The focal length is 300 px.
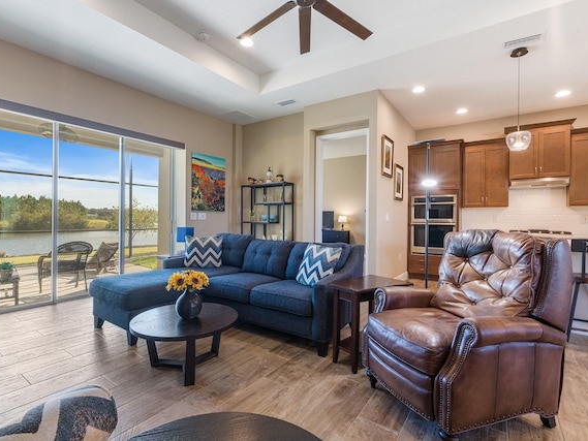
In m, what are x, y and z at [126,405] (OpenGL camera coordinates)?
(-1.01, -1.11, -1.78)

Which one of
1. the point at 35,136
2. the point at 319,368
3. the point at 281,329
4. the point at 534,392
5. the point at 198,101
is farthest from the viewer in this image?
the point at 198,101

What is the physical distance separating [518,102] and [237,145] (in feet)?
15.8

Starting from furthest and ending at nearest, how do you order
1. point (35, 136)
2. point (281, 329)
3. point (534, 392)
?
point (35, 136) → point (281, 329) → point (534, 392)

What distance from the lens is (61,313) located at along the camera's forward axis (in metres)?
3.38

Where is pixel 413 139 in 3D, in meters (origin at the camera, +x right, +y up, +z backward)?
(2.43, 1.64, -6.15)

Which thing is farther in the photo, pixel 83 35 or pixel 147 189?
pixel 147 189

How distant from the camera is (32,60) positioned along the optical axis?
3347mm

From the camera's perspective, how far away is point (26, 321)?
10.2ft

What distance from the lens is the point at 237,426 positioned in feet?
3.21

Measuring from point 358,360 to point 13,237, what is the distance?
4.22 metres

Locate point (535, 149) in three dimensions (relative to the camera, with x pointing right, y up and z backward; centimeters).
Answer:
(384, 114, -486)

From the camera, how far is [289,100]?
4721mm

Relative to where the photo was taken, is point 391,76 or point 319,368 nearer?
point 319,368

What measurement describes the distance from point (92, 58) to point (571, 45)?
17.1 ft

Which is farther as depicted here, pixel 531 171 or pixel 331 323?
pixel 531 171

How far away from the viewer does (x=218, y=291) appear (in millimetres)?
3098

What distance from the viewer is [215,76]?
390 cm

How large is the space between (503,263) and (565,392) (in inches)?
37.2

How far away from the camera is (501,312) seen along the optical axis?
1.84m

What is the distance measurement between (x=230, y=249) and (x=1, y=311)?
8.68 ft

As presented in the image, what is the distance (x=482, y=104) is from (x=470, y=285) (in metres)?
3.92

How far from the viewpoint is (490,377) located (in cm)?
148
